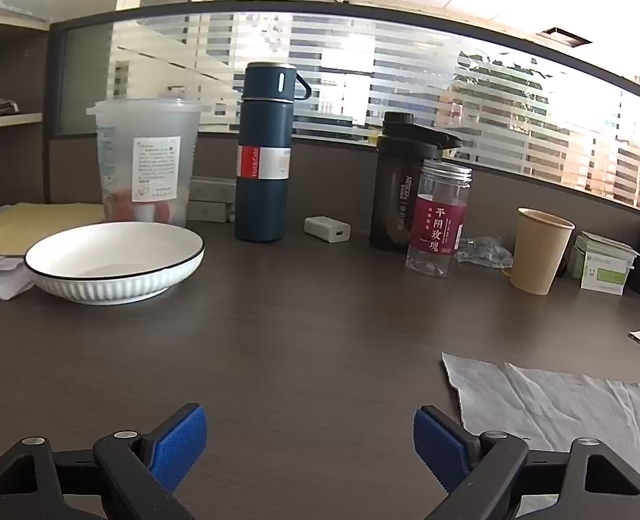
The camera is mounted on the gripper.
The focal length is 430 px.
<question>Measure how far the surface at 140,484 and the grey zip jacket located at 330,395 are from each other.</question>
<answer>Grey zip jacket not found.</answer>
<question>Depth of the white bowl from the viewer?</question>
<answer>41.4 centimeters.</answer>
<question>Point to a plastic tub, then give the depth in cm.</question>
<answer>145,160, 46.9 centimeters</answer>
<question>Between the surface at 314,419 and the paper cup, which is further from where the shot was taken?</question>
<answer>The paper cup.</answer>
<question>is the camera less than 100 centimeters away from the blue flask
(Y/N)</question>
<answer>Y.</answer>
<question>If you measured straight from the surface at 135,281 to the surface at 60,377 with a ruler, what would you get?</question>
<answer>10.1 centimeters.</answer>
